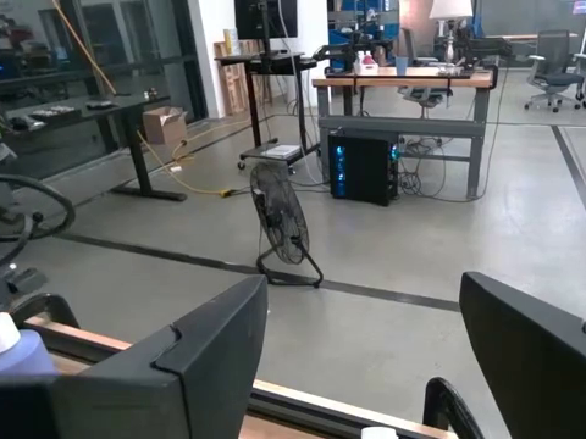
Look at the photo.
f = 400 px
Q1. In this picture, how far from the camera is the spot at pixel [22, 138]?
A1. In this image, the depth of the spot at pixel [22, 138] is roughly 2.16 m.

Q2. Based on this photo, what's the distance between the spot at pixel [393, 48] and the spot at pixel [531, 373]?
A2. The vector from the spot at pixel [393, 48] to the spot at pixel [531, 373] has a length of 3.30 m.

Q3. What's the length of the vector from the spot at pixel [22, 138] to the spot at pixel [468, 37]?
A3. A straight line from the spot at pixel [22, 138] to the spot at pixel [468, 37] would be 2.75 m long.

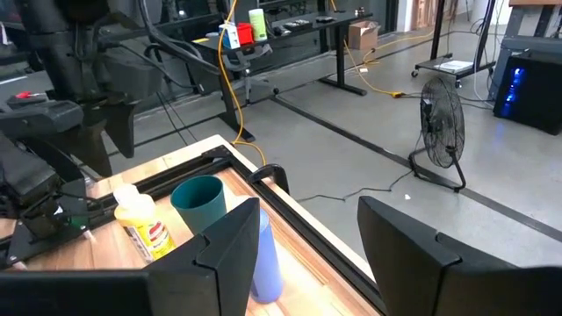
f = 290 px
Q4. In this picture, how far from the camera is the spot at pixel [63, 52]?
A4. In this image, the depth of the spot at pixel [63, 52] is roughly 0.27 m.

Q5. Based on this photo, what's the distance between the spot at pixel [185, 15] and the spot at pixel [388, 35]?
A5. The vector from the spot at pixel [185, 15] to the spot at pixel [388, 35] has a length of 3.40 m.

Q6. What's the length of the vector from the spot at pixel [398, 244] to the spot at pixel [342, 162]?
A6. A straight line from the spot at pixel [398, 244] to the spot at pixel [342, 162] would be 2.05 m long.

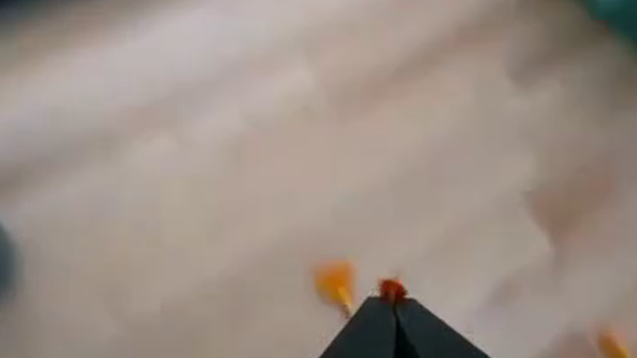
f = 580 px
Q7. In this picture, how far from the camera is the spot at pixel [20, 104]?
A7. In this image, the depth of the spot at pixel [20, 104] is roughly 0.33 m.

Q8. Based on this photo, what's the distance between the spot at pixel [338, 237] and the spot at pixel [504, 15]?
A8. The vector from the spot at pixel [338, 237] to the spot at pixel [504, 15] has a length of 0.19 m.

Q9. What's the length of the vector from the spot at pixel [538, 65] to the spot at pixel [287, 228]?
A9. A straight line from the spot at pixel [538, 65] to the spot at pixel [287, 228] would be 0.20 m long.

